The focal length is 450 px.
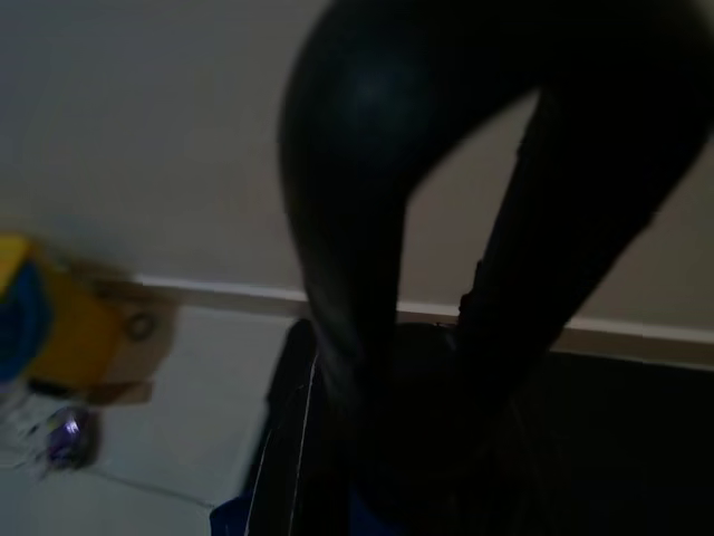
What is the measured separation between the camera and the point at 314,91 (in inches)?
1.57

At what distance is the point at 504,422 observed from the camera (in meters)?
0.067

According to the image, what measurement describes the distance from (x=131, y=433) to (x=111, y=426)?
0.052 meters

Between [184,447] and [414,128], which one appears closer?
[414,128]

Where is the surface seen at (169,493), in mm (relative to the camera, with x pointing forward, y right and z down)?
(792, -330, 408)

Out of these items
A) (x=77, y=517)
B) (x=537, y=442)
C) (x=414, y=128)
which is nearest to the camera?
(x=414, y=128)

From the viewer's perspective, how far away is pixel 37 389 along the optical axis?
0.907 meters

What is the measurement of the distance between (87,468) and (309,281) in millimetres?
1017

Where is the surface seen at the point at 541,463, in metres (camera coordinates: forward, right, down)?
(0.062, 0.025, 0.028)

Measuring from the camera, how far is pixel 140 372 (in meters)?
0.915

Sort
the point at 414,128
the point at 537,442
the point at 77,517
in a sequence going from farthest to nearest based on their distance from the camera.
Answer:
1. the point at 77,517
2. the point at 537,442
3. the point at 414,128

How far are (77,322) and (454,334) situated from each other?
3.232 feet

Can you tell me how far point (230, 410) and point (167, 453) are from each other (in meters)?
0.137

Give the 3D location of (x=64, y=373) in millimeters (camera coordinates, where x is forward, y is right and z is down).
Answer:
(875, -569, 218)

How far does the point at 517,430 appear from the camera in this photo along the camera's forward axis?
6.6 cm

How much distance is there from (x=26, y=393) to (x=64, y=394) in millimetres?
105

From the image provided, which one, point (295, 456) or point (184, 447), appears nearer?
point (295, 456)

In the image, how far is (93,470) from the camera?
2.762ft

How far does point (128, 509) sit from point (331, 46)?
3.180 ft

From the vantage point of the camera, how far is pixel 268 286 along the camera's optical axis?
2.644 ft

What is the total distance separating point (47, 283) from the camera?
0.823 m

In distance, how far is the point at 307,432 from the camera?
68 millimetres

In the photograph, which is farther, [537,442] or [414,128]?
[537,442]
